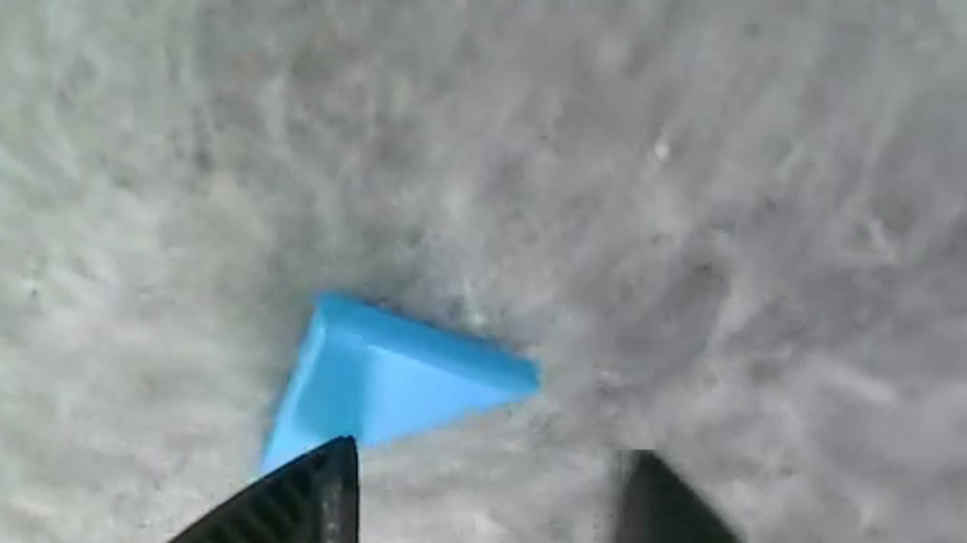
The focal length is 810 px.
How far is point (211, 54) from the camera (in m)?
0.111
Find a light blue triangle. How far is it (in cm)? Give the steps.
Location: (381, 385)
Edge pixels: (372, 307), (403, 433)
Size in the image = √((403 − 372)² + (433 − 307)²) = 130 px
Actual size ≈ 2.2 cm
Depth = focal length × actual size / size in the image = 810 × 2.2 / 130 = 13.7 cm
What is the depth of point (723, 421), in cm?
13.2
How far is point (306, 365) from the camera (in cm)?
12.4
